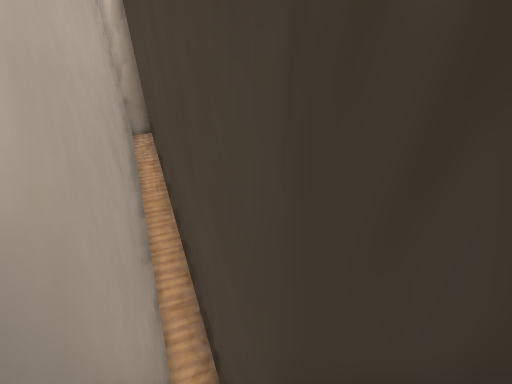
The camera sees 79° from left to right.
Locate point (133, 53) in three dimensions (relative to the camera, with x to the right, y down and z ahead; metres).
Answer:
(-0.875, -0.989, 2.218)

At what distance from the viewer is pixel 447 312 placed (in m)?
0.064

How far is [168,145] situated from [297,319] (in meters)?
0.734

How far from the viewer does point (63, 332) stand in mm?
260

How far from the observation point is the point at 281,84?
0.370 ft

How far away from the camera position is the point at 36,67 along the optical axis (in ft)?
1.170

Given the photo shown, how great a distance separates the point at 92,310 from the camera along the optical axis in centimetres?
35.4

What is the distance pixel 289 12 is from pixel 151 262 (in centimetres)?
143.4

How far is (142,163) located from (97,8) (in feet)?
3.103

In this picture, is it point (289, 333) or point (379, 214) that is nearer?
point (379, 214)

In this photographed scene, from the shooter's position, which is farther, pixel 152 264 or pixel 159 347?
pixel 152 264

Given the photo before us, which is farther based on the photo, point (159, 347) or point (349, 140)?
point (159, 347)

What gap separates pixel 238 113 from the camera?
0.559 feet

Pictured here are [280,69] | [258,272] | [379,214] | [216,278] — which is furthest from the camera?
[216,278]

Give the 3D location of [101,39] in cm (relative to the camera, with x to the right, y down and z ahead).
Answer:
(-75.6, -74.6, 152.0)

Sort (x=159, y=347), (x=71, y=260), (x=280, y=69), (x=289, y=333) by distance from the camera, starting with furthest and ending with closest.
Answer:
1. (x=159, y=347)
2. (x=71, y=260)
3. (x=289, y=333)
4. (x=280, y=69)

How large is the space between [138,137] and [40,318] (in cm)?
247.7

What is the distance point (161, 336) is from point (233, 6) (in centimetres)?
114.1

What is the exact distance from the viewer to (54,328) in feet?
0.803

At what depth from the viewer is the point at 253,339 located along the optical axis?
0.277 metres

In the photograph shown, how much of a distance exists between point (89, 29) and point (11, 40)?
92.2 centimetres

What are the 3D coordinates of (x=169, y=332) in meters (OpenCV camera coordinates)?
(-0.323, 0.525, 1.160)

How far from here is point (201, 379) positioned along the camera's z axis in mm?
1027
